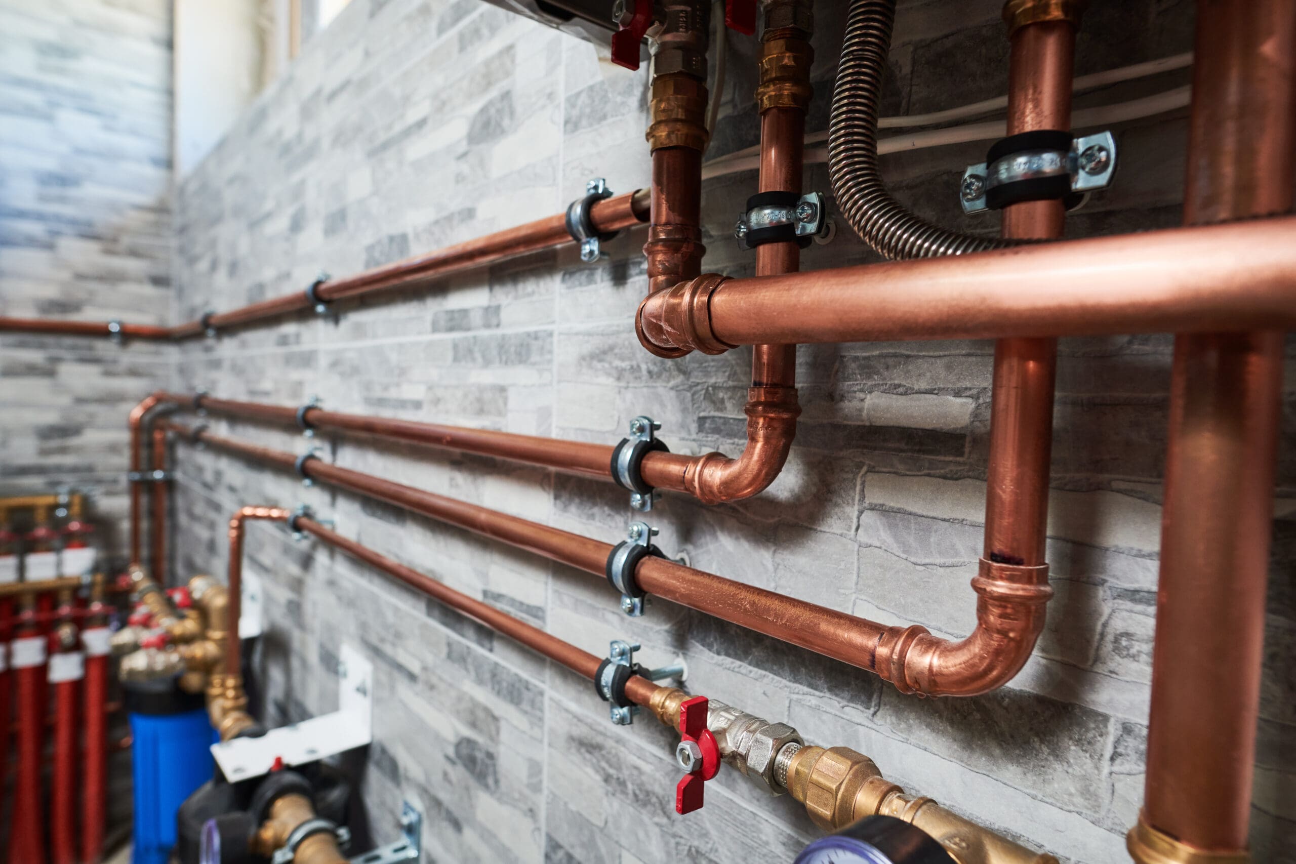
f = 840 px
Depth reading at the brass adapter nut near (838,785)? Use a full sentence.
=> As far as I can tell, the brass adapter nut near (838,785) is 39 cm from the camera.
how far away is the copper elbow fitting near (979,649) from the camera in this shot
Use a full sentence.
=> In this image, the depth of the copper elbow fitting near (979,649) is roughly 33 cm.
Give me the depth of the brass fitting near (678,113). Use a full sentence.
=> From where the picture was taken, the brass fitting near (678,113) is about 44 cm away.
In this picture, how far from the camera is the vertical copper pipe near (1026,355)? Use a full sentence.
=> The vertical copper pipe near (1026,355) appears at a camera distance of 33 cm.
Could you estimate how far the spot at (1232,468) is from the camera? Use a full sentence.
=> The distance from the camera to the spot at (1232,468) is 27 cm.
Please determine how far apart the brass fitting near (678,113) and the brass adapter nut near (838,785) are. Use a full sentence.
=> The segment joining the brass fitting near (678,113) and the brass adapter nut near (838,785) has a length of 34 cm.
